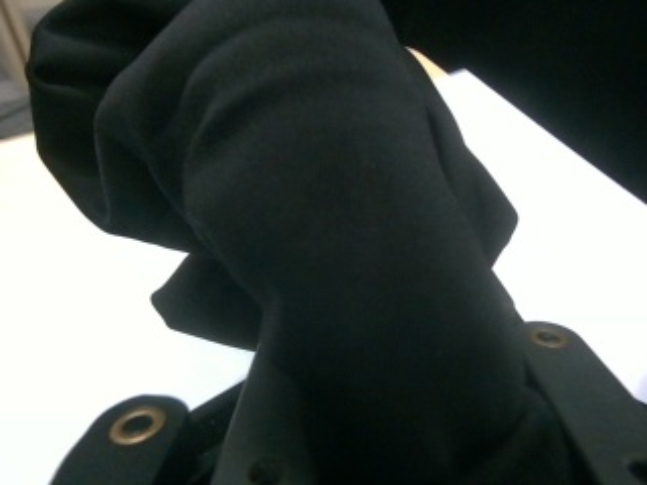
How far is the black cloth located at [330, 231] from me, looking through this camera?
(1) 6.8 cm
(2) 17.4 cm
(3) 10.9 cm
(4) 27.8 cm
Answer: (1) 6.8 cm
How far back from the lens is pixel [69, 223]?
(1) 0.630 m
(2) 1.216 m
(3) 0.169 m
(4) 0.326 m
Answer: (4) 0.326 m
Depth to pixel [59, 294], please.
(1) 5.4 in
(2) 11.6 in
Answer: (2) 11.6 in
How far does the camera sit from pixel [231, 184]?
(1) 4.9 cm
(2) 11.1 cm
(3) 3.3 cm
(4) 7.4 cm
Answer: (4) 7.4 cm
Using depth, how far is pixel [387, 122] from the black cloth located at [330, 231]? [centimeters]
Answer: 2.0 cm
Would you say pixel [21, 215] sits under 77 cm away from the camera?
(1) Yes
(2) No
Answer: (1) Yes
